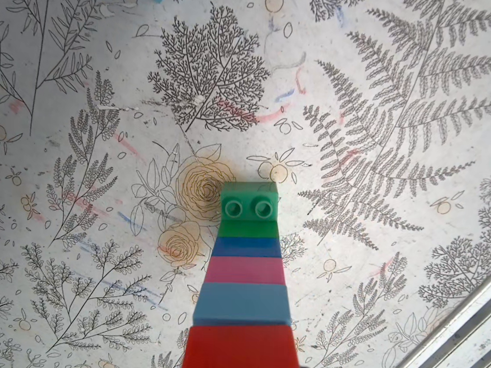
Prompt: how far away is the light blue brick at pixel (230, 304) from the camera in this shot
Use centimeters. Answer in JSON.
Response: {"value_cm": 9.8}

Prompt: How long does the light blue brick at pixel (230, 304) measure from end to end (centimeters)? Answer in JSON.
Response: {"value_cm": 3.0}

